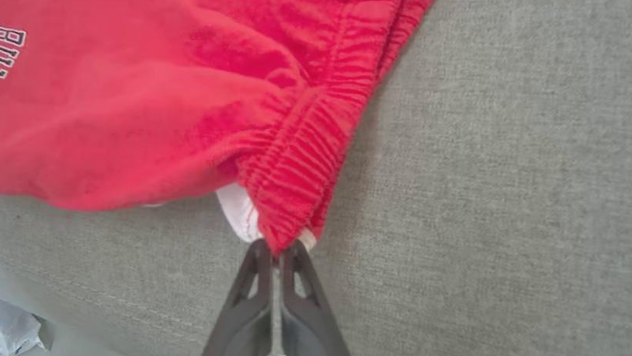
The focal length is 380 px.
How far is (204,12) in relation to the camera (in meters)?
0.183

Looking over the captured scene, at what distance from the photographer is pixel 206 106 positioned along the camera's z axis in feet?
0.482

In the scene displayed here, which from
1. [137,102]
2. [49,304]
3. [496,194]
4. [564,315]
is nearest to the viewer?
[564,315]

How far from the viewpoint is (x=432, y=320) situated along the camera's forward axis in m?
0.122

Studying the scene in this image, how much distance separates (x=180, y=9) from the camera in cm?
18.4

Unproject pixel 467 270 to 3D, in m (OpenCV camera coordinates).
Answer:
(0.050, 0.031, 0.125)

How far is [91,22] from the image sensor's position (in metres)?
0.210

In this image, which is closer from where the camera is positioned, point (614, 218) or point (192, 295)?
point (614, 218)

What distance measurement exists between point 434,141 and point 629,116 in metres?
0.060

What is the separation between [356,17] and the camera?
16.3 centimetres

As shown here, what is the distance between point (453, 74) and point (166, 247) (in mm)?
139

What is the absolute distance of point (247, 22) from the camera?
0.178 metres

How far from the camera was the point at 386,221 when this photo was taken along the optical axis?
0.140m

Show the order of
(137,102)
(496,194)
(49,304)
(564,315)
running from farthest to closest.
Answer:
(49,304) → (137,102) → (496,194) → (564,315)

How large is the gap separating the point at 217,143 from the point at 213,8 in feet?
0.257

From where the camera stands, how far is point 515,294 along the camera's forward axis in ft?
0.388

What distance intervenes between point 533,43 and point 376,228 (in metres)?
0.088

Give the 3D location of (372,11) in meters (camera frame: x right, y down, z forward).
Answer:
(0.022, -0.065, 0.162)

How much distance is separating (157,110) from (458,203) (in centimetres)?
11.9

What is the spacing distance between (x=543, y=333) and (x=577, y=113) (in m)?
0.074

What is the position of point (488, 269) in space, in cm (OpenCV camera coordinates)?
(5.6, 3.0, 12.3)

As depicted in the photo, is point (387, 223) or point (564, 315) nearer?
point (564, 315)

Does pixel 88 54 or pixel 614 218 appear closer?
pixel 614 218
